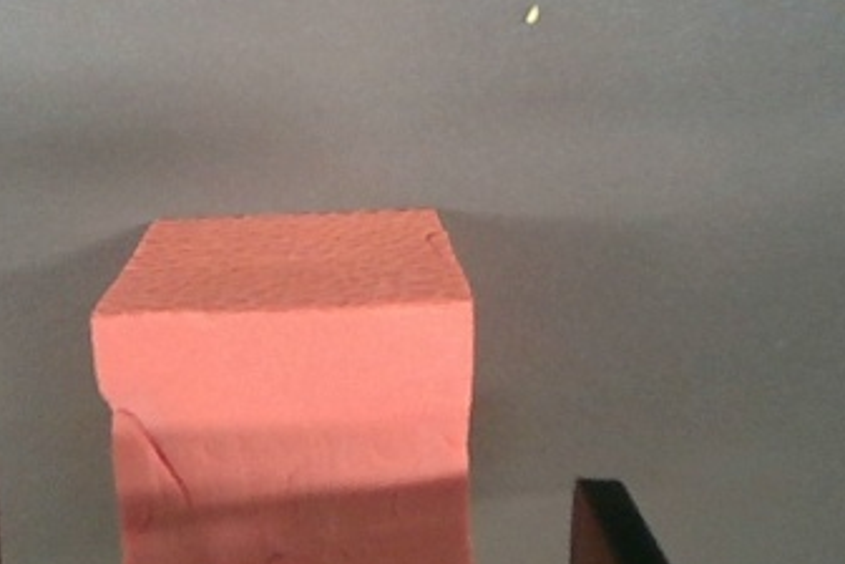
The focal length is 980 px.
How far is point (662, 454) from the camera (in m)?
0.212
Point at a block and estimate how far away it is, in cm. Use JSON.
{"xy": [280, 356], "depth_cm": 14.5}
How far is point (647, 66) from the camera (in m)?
0.195
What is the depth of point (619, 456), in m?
0.212
